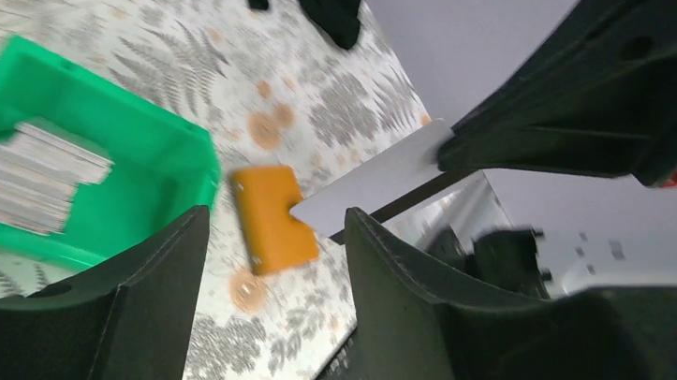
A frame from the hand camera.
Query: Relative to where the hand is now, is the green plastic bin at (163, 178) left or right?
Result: Left.
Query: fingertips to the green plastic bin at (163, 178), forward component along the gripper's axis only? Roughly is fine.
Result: Around 13 centimeters.
